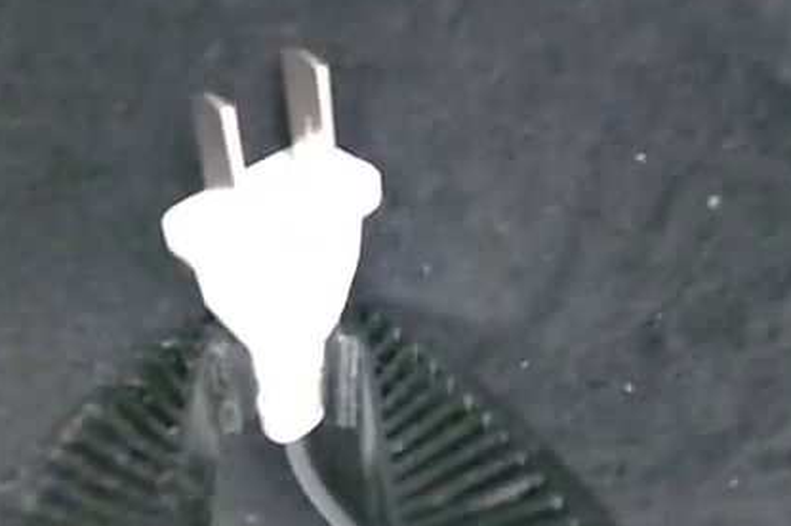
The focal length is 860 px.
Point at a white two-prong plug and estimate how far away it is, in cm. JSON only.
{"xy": [271, 241], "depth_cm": 10.4}
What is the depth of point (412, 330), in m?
0.116
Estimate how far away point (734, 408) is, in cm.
12.1
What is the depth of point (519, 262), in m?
0.112
